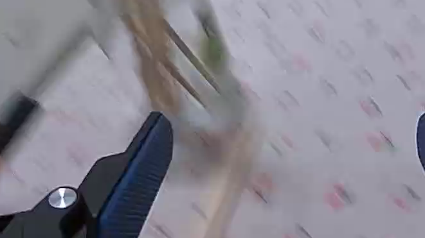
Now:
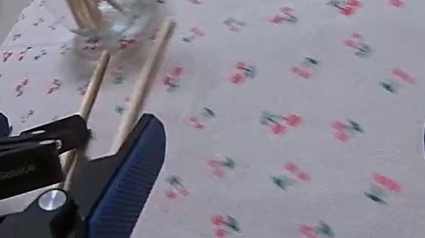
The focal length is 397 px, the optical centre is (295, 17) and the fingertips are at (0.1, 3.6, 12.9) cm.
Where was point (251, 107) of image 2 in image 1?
[348, 233]
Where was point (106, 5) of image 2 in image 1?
[187, 95]
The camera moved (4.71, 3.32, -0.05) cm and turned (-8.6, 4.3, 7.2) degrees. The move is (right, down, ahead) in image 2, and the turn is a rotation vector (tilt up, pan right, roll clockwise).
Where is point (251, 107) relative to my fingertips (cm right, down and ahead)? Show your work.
Match in image 1: (348, 233)
Lens distortion: too large to triangulate
Depth by eye: about 19.6 cm
Right of the camera: about -2.2 cm
Down from the camera: about 4.6 cm
Offset = (right, down, depth) - fingertips = (-2.2, 4.6, 19.6) - (0.1, 3.6, 12.9) = (-2.3, 1.0, 6.7) cm
Between the fingers? no
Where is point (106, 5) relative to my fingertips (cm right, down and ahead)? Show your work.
Match in image 1: (187, 95)
Lens distortion: too large to triangulate
Depth by eye: about 26.4 cm
Right of the camera: about -13.7 cm
Down from the camera: about -0.9 cm
Offset = (right, down, depth) - fingertips = (-13.7, -0.9, 26.4) - (0.1, 3.6, 12.9) = (-13.8, -4.5, 13.5) cm
Between the fingers? no
